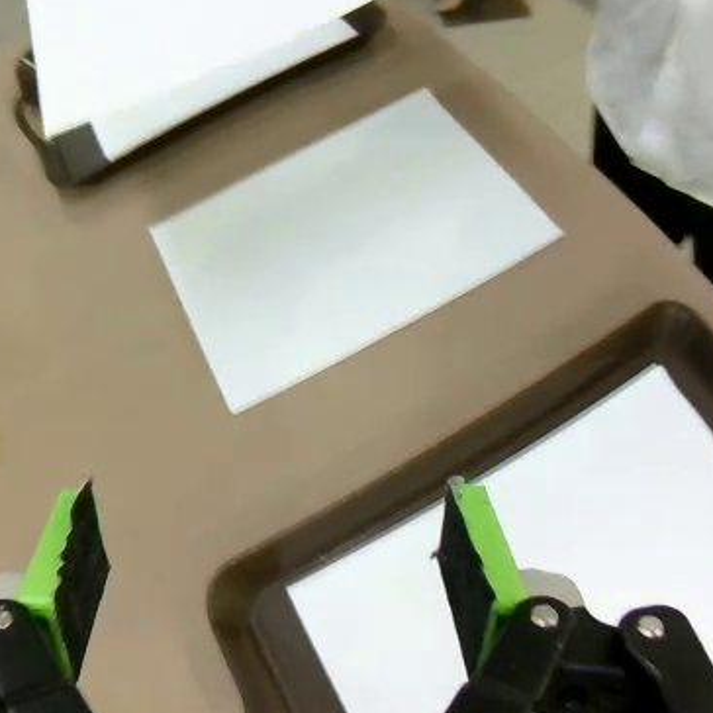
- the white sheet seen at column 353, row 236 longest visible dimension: 29.2 cm
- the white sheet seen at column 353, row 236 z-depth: 57.9 cm
